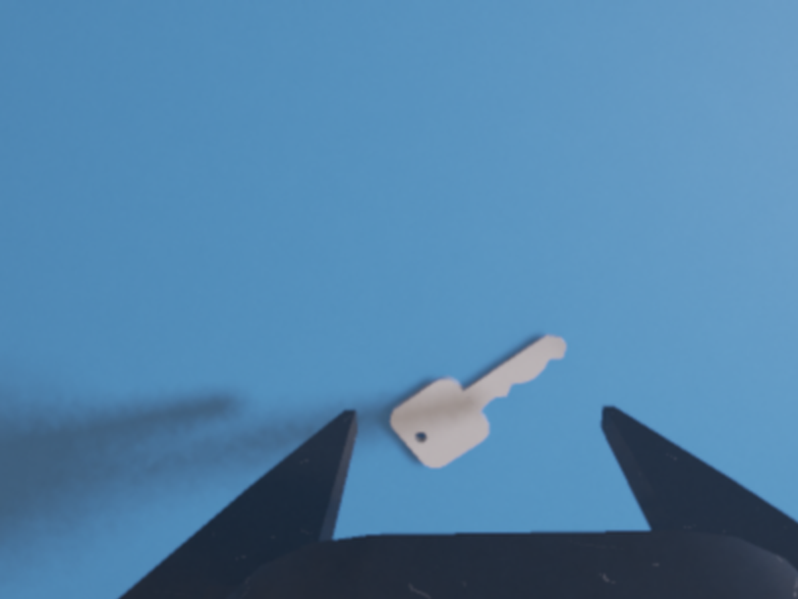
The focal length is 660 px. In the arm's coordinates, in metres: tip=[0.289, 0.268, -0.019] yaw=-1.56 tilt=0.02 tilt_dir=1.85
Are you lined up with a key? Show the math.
Key: at (460, 407)
Where the gripper would land: (475, 378)
Error right in the image ≈ -0.004 m
Error up in the image ≈ -0.008 m
Image right, in the arm's axes = (cos(yaw), sin(yaw)) = (cos(-1.56), sin(-1.56)) = (0.011, -1.000)
Image up, in the arm's axes = (-sin(yaw), cos(yaw)) = (1.000, 0.011)
Move = error right * image right + error up * image up = -0.004 * (0.011, -1.000) + (-0.008) * (1.000, 0.011) = (-0.008, 0.004) m
Goal = tip + move = (0.289, 0.268) + (-0.008, 0.004) = (0.281, 0.272) m
Length of the move = sqrt((-0.008)^2 + 0.004^2) = 0.009 m
Lined up (within 0.02 m)? 0.009 < 0.02, so yes
